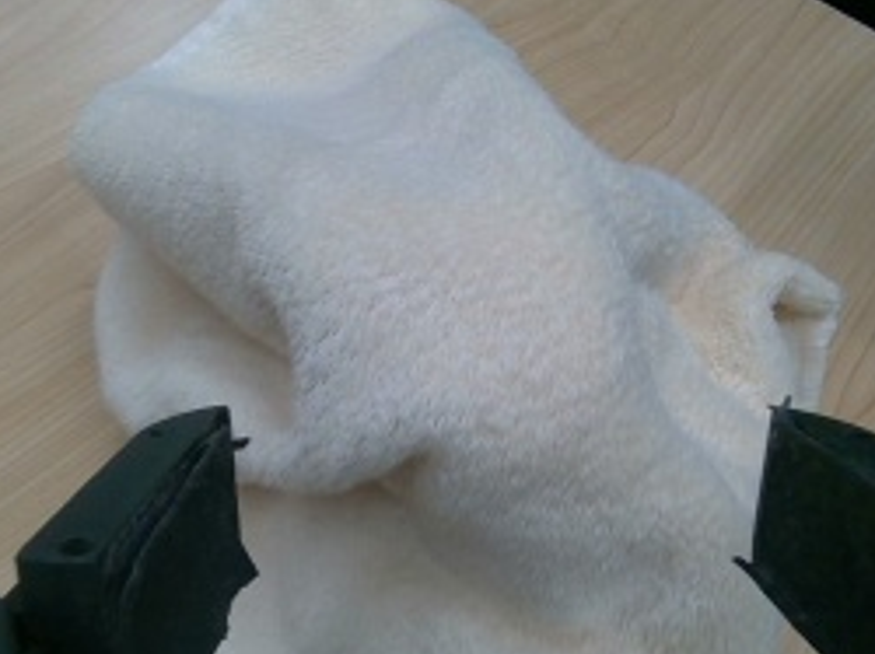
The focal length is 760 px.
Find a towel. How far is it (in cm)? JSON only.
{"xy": [495, 337], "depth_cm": 12.8}
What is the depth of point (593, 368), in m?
0.128
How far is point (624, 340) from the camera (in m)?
0.131
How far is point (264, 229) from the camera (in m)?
0.145
